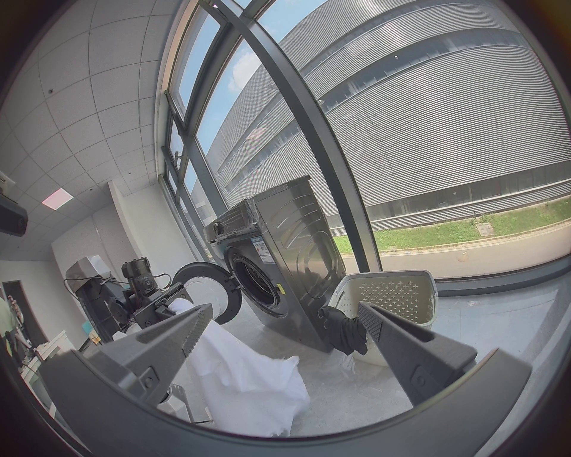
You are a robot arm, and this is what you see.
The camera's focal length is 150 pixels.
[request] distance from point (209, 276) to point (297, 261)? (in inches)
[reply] 23.1 in
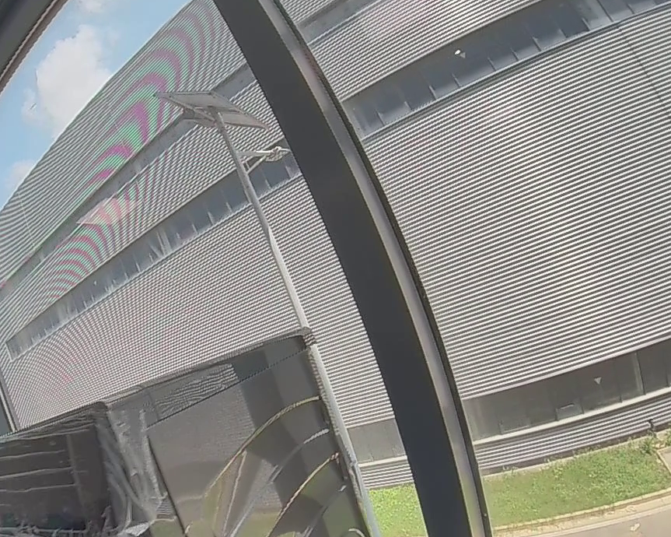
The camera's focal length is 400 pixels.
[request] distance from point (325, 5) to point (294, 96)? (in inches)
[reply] 9.2 in
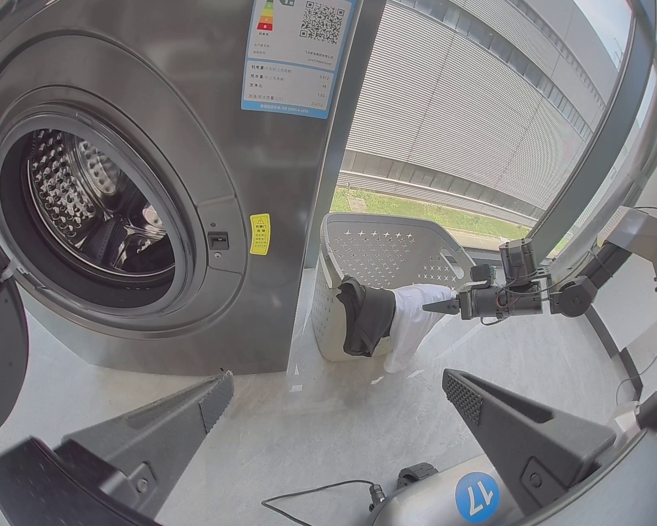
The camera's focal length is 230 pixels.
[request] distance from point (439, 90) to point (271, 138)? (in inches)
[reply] 27.6 in
